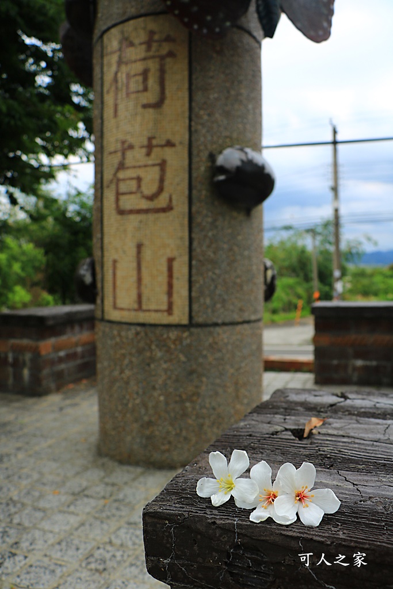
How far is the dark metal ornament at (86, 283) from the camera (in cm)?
334.0
